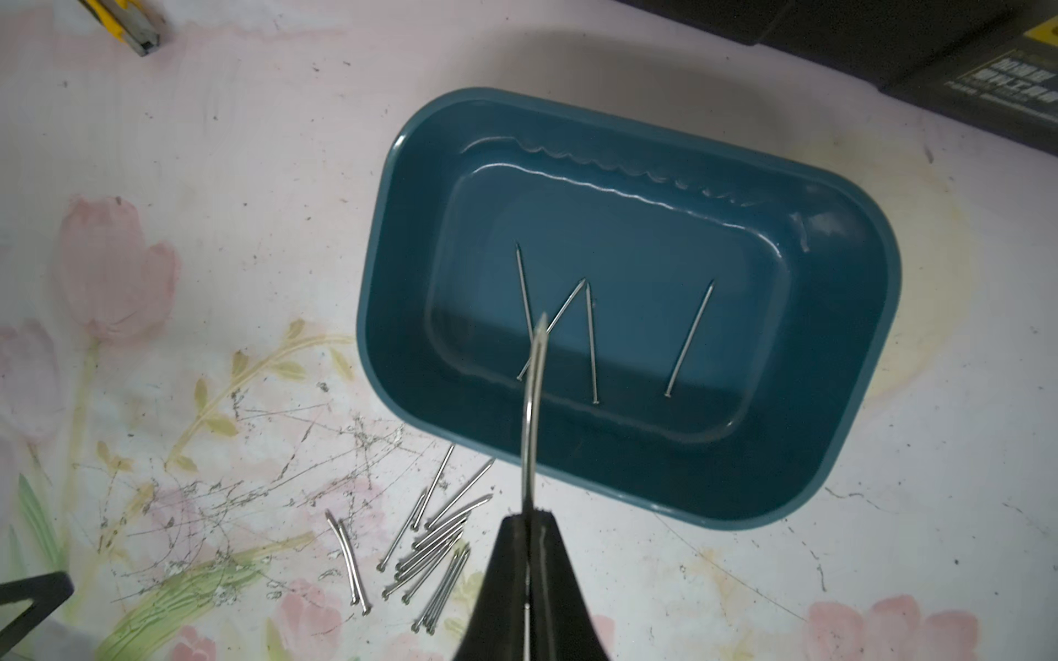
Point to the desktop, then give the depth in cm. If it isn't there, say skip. (230, 172), 27cm
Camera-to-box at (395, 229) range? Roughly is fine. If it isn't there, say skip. 20cm
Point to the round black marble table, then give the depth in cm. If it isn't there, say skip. skip
